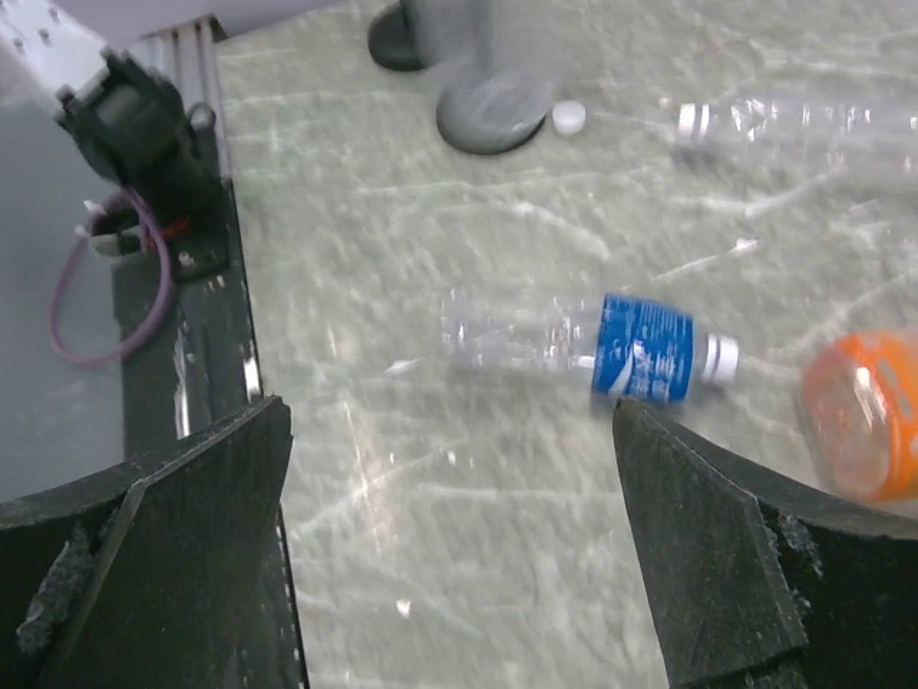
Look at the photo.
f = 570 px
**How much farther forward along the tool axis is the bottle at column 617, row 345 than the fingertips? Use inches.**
6.5in

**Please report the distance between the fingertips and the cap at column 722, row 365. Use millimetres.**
294mm

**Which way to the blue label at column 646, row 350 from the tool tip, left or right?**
right

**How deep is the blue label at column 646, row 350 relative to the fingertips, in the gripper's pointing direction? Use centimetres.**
15.8cm

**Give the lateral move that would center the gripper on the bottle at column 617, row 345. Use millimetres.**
right by 105mm

